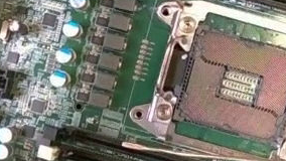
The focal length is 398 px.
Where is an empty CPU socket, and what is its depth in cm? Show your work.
Position in the image: (237, 88)
Endpoints: (228, 131), (250, 40)
Size in the image = sqrt((250 - 228)^2 + (131 - 40)^2) = 94 px
Actual size ≈ 4.9 cm
Depth = focal length * actual size / size in the image = 398 * 4.9 / 94 = 20.7 cm
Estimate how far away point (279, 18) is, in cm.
20.7
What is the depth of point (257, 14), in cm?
20.7
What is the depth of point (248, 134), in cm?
20.9
